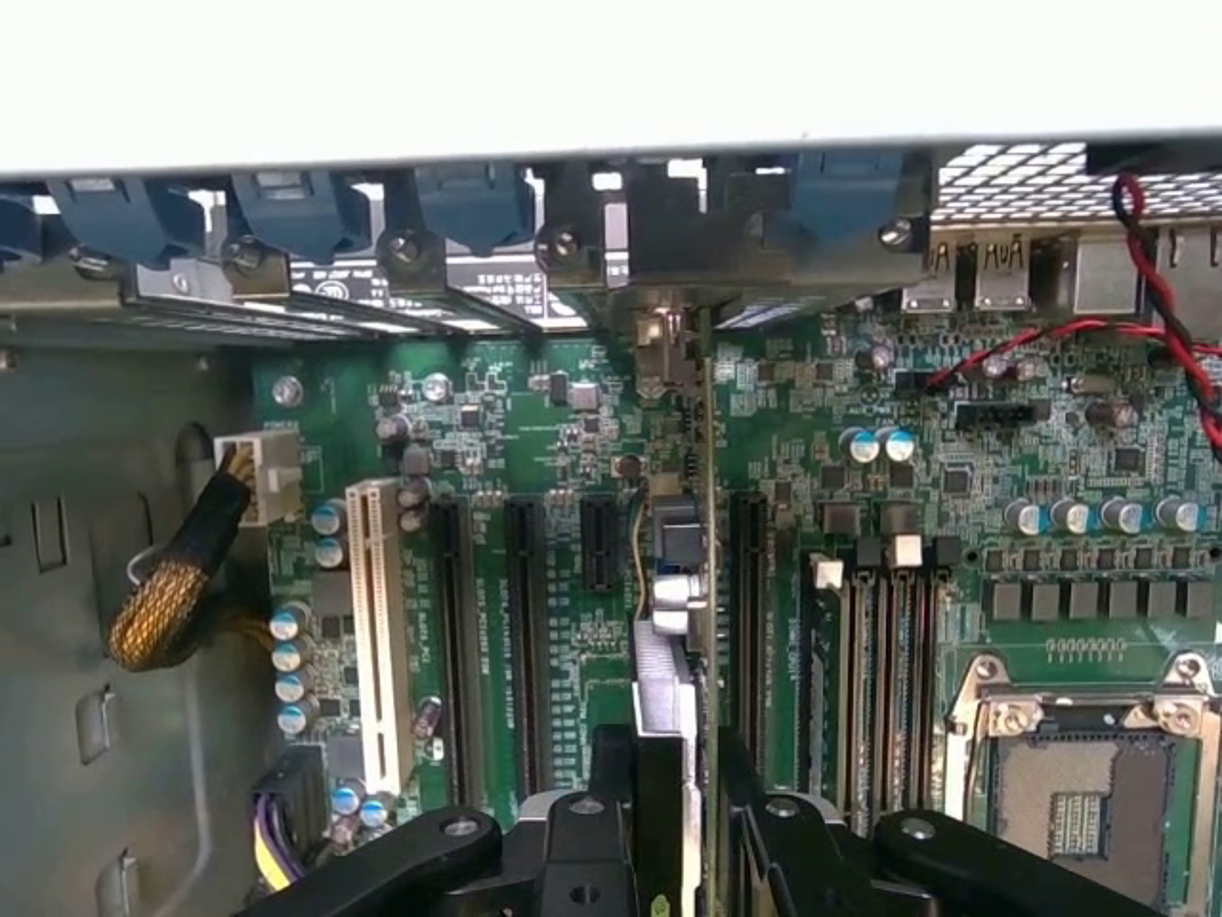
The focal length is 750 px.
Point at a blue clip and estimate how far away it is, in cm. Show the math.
Pixel: (468, 201)
Opposite edges: (422, 210), (533, 206)
Span in the image = √((533 - 422)² + (210 - 206)²) = 111 px
Real span ≈ 1.2 cm
Depth = focal length · real span / span in the image = 750 · 1.2 / 111 = 8.1 cm
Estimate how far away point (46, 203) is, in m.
0.092
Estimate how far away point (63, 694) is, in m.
0.148
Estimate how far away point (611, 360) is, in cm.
20.4
